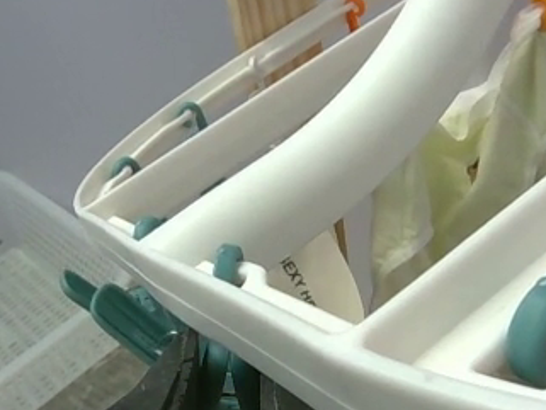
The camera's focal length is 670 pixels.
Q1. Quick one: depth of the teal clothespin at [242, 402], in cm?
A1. 13.2 cm

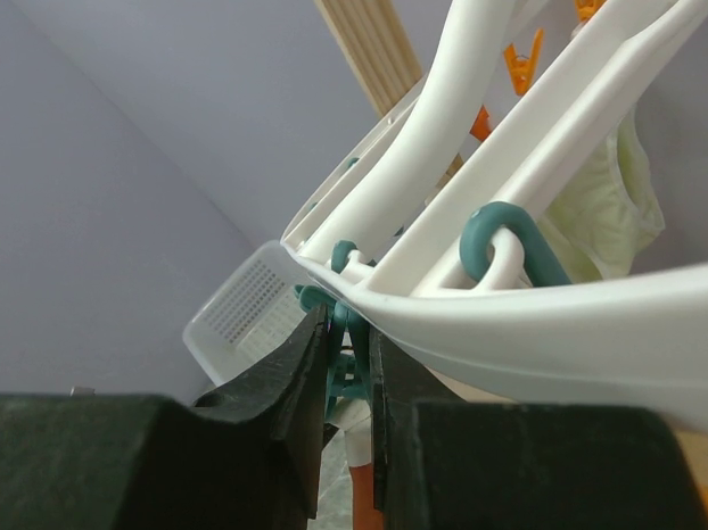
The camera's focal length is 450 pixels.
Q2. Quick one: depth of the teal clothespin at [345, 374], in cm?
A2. 14.3 cm

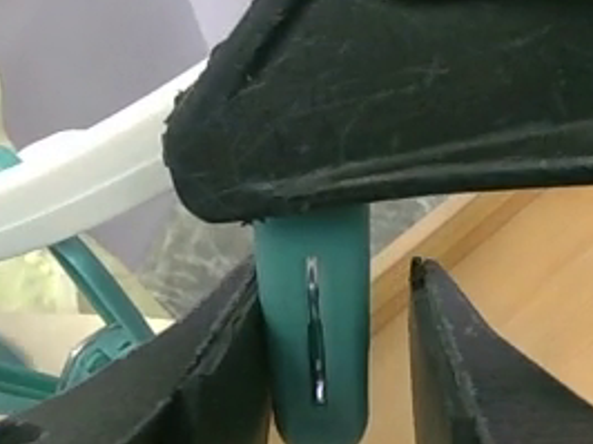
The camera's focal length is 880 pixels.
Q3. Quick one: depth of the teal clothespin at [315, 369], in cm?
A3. 12.6 cm

